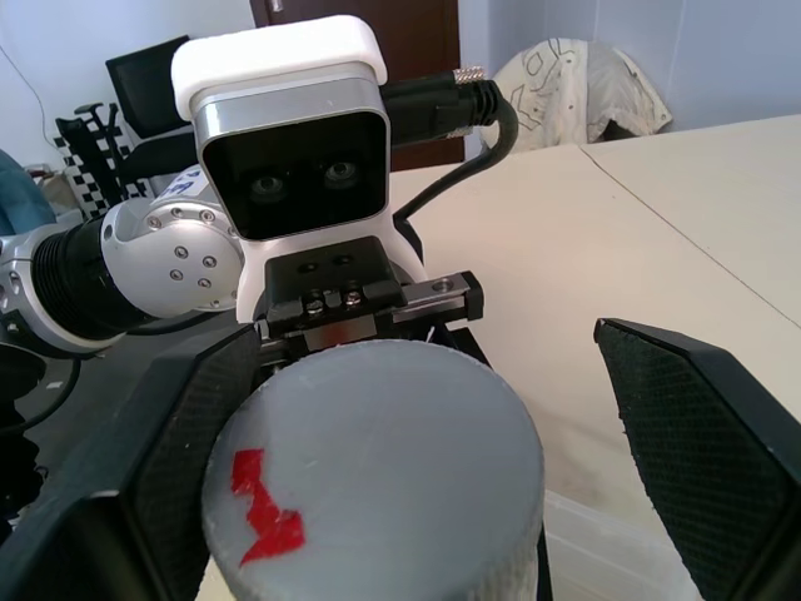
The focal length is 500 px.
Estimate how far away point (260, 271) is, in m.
0.15
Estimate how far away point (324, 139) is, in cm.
11.1
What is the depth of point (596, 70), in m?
1.13
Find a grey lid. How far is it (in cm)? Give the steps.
Location: (402, 447)
Opposite edges: (208, 470), (542, 470)
Span in the image = 542 - 208 = 334 px
Real span ~ 4.7 cm
Distance = focal length * real span / span in the image = 500 * 4.7 / 334 = 7.0 cm
